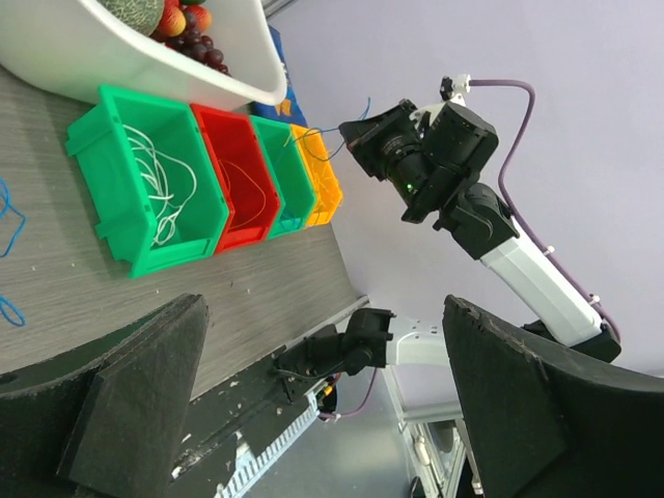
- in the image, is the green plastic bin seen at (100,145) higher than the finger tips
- Yes.
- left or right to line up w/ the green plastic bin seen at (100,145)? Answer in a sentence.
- For alignment with the green plastic bin seen at (100,145), the direction of travel is left.
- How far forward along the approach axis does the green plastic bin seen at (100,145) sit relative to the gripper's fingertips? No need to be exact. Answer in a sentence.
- Moving straight along its axis, the tool tip reaches the level of the green plastic bin seen at (100,145) after 25 centimetres.
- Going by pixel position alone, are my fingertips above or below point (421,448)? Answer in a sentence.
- In the photo, the fingertips are above point (421,448).
